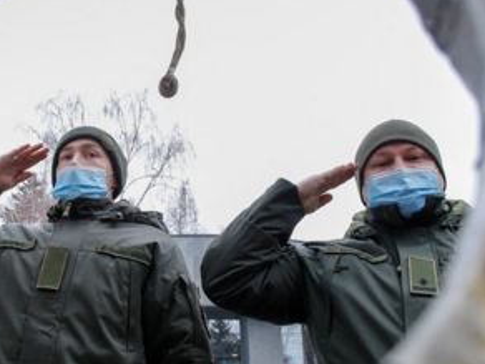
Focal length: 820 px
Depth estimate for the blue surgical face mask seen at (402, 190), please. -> Roughly 6.1 feet from the viewpoint.
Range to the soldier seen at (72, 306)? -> Depth: 6.1 feet.
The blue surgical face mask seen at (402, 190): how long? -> That's around 0.6 feet.
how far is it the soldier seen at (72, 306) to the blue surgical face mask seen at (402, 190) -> Approximately 2.6 feet.
